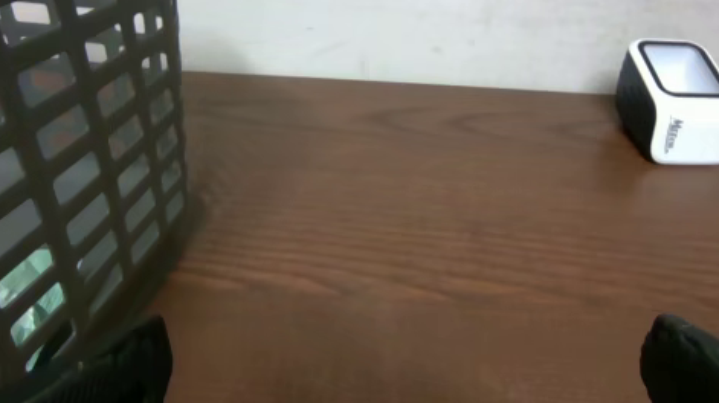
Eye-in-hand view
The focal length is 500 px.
(1) For the next grasp on the grey slatted basket seen at x=51, y=171, shift left or shift right?
Solution: left
(2) How far is the grey slatted basket seen at x=51, y=171 from me, looking through this camera? Round it.
Solution: 19 cm
